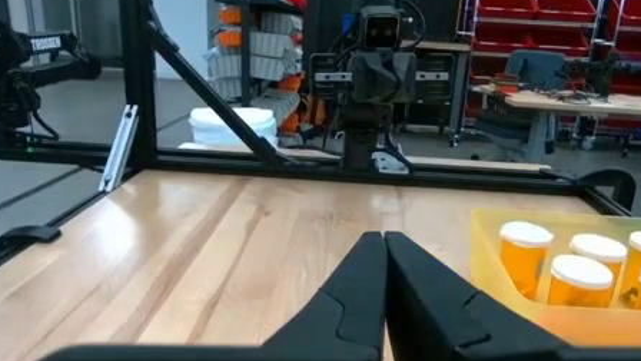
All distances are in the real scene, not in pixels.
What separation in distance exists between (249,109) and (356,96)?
1.998 meters

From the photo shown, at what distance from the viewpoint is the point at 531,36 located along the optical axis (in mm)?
4408

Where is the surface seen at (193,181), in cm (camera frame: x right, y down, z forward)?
(-20.1, 0.1, 74.2)

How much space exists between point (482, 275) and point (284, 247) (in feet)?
0.727

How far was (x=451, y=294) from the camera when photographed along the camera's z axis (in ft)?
0.236

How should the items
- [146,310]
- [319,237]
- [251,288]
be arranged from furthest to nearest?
[319,237] > [251,288] > [146,310]

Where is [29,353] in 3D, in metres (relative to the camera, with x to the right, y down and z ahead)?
(-0.218, 0.129, 0.353)

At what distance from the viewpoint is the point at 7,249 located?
1.656 ft

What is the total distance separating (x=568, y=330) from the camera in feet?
1.040

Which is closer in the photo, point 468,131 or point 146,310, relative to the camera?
point 146,310

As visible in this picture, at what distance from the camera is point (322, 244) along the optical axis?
547 millimetres

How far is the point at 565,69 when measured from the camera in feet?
10.040

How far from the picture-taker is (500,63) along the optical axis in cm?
443.6

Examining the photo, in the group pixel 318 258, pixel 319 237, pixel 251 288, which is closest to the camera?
pixel 251 288

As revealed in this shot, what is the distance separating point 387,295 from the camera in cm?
8.1

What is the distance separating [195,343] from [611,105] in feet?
8.626

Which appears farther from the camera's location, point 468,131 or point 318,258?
point 468,131

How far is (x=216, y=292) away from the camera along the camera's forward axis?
44.0 centimetres

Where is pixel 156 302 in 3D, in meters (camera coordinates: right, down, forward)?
(-0.146, 0.110, 0.420)

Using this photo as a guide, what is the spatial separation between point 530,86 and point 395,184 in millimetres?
2625

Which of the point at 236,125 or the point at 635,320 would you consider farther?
the point at 236,125

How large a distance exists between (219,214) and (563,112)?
87.80 inches

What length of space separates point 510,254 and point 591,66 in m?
3.074
